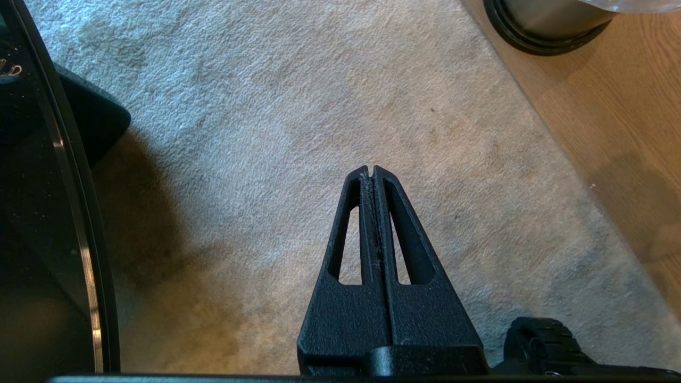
1. Estimate the distance between the camera and the spot at (530, 272). Answer in a sentence.
That's 24.3 inches.
2. How far from the camera would you say the spot at (393, 128) is? Tell me briefly.
Approximately 23.6 inches.
3. How far does the camera sit from the spot at (356, 158)? Answer in a sentence.
The spot at (356, 158) sits about 23.7 inches away.
4. What's the depth of the spot at (498, 84) in this frame? Answer in a sentence.
The camera is 23.4 inches from the spot at (498, 84).
5. Would you say the spot at (601, 279) lies more than 10 inches from where the camera is? Answer yes or no.
yes
6. How far is it from the spot at (530, 272) over to the spot at (393, 128)? Tell me briefly.
Just about 14.0 inches.
7. Looking at this photo, what's the depth of the spot at (566, 186)? Answer in a sentence.
It's about 23.9 inches away.
8. From the camera, how far is the spot at (648, 192)? Answer in a sentence.
It's roughly 24.0 inches from the lens.
